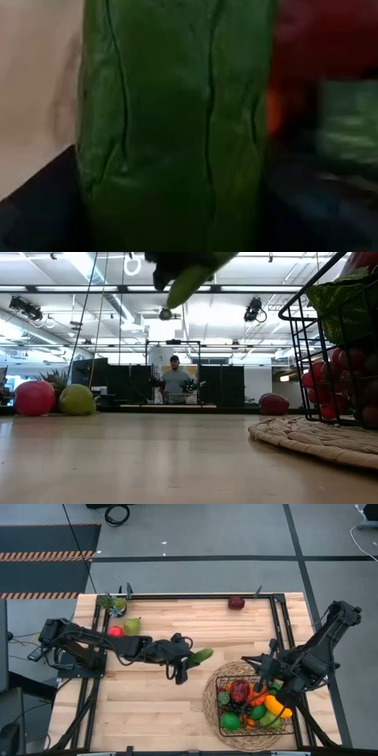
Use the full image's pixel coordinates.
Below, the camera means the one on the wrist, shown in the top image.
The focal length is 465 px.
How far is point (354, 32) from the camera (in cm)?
23.7
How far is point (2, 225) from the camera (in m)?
0.065
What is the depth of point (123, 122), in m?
0.075
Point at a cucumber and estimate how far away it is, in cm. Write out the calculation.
Position in the image: (171, 68)
Edge pixels: (81, 80), (267, 82)
Size in the image = √((267 − 81)² + (82 − 80)²) = 186 px
Real size ≈ 3.1 cm
Depth = focal length × real size ÷ size in the image = 465 × 3.1 ÷ 186 = 7.8 cm
